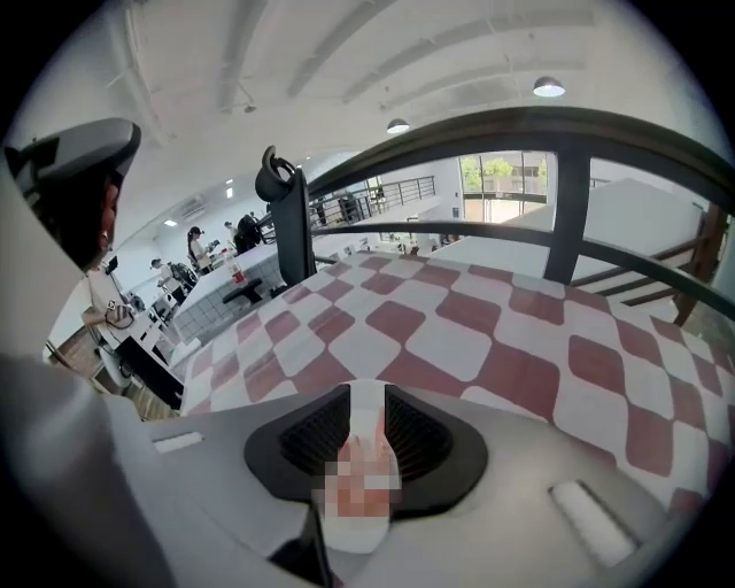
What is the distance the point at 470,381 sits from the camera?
5.82 inches

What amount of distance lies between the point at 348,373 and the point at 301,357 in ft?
0.274

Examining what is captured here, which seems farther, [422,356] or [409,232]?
[409,232]

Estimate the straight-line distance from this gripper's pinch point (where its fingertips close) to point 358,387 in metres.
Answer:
0.082

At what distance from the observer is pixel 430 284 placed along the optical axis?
0.982 feet

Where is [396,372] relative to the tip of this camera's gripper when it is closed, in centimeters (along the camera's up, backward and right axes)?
(-2.9, -7.5, 3.8)

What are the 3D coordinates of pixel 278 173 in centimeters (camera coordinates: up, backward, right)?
(43.1, -48.8, -31.2)

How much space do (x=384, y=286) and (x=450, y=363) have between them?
0.196 meters

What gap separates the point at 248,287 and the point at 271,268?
0.188 m

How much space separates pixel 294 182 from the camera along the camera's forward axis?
456 mm

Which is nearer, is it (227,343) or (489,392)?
(489,392)

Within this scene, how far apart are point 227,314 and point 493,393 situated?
1156mm

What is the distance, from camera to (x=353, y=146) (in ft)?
12.239

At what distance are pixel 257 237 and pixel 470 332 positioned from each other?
2548 mm

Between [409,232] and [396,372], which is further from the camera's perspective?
[409,232]

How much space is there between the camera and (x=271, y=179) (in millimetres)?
470

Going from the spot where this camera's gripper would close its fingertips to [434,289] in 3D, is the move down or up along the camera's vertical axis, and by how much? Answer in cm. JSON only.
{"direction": "up", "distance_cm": 6.7}

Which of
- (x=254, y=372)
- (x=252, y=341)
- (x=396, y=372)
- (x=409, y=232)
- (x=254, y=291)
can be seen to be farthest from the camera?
(x=254, y=291)

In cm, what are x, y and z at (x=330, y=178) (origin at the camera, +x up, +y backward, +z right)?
(42.8, -54.3, -13.7)

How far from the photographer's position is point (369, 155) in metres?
0.391

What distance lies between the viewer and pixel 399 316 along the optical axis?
10.02 inches

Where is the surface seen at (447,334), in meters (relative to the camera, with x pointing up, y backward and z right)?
(-0.046, -0.203, 0.098)

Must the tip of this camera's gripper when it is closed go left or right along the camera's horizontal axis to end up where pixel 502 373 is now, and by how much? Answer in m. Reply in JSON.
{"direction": "right", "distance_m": 0.142}

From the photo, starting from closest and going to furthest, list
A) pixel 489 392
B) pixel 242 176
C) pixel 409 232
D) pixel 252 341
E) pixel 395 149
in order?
pixel 489 392 → pixel 252 341 → pixel 395 149 → pixel 409 232 → pixel 242 176

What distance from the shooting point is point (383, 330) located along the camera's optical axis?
0.793 ft

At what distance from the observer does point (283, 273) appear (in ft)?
2.844
